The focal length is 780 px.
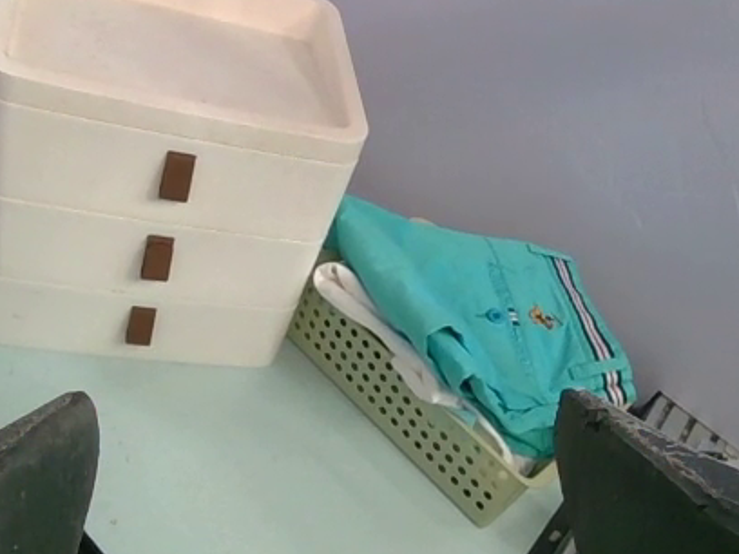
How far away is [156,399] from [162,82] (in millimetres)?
260

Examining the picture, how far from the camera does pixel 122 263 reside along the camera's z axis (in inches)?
23.55

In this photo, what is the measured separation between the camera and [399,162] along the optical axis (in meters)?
1.012

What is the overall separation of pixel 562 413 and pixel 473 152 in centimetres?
83.0

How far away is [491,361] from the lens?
653 mm

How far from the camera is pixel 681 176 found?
0.833m

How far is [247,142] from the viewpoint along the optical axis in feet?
1.818

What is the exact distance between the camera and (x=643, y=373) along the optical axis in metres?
0.929

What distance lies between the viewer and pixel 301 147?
570mm

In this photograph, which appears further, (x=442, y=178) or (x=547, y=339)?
(x=442, y=178)

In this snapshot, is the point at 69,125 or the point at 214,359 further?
the point at 214,359

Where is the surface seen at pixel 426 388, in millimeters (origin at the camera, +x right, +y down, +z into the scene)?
(45, 91, 630)

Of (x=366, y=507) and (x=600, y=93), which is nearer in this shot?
(x=366, y=507)

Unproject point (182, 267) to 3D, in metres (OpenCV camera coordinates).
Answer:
(-0.150, -0.008, 0.615)

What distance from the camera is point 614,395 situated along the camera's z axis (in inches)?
28.46

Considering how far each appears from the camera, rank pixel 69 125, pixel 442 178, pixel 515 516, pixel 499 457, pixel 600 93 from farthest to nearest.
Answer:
pixel 442 178
pixel 600 93
pixel 515 516
pixel 499 457
pixel 69 125

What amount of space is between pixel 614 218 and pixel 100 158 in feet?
1.900

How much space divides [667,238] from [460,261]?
0.819ft

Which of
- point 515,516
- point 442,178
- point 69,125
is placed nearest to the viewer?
point 69,125

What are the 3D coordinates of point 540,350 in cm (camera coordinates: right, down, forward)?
(16.0, 7.0, 73.6)

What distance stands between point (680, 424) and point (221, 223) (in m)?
0.594

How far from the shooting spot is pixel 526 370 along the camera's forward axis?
2.354ft

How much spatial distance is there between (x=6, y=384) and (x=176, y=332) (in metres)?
0.142
